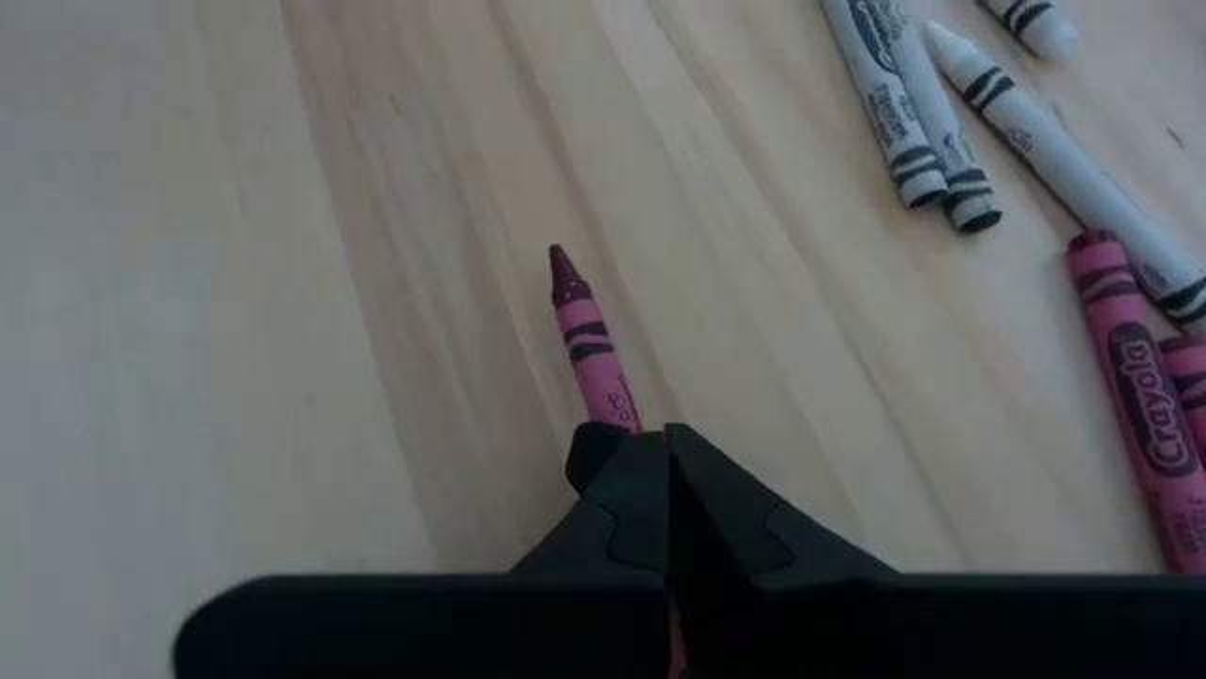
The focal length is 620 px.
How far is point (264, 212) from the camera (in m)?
0.120
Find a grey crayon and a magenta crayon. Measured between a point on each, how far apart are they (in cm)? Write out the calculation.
Grey crayon: at (914, 166), depth: about 11.8 cm
Magenta crayon: at (579, 317), depth: about 10.8 cm
Gap across the image: about 7.1 cm
Depth gap = 11.8 - 10.8 = 1.0 cm
Total distance = sqrt(gap across the image^2 + depth gap^2) = sqrt(7.1^2 + 1.0^2) = 7.2 cm
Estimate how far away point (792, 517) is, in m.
0.071
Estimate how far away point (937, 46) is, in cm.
12.8
